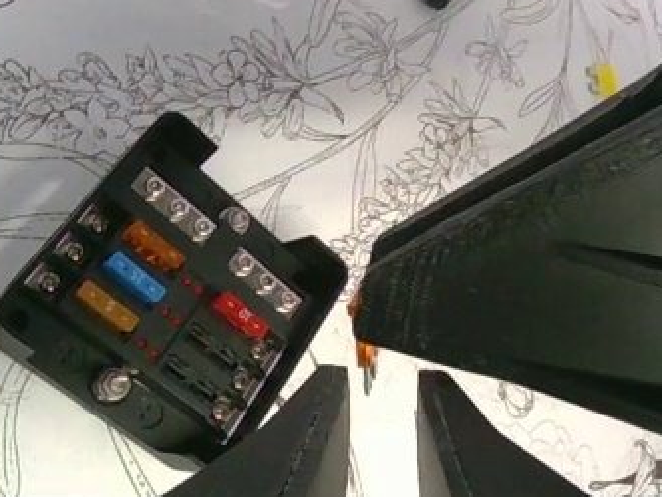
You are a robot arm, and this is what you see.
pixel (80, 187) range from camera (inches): 10.6
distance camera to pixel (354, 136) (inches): 13.2
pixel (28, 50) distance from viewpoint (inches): 10.6
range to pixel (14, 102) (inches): 10.4
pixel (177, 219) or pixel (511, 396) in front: pixel (177, 219)
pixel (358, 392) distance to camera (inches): 12.3
